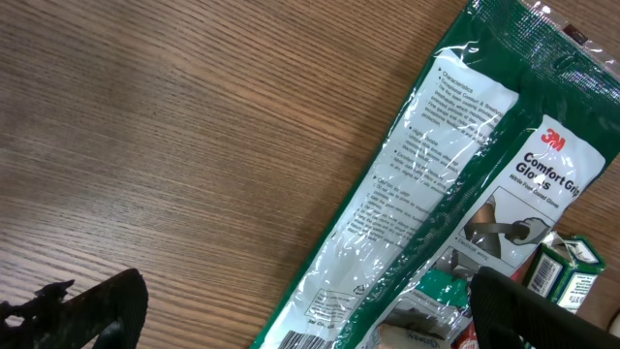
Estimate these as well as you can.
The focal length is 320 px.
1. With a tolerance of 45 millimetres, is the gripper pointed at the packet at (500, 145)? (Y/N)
N
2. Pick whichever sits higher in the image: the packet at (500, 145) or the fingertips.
the packet at (500, 145)
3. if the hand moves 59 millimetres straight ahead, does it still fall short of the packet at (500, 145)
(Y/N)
Y
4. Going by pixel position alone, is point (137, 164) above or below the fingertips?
above
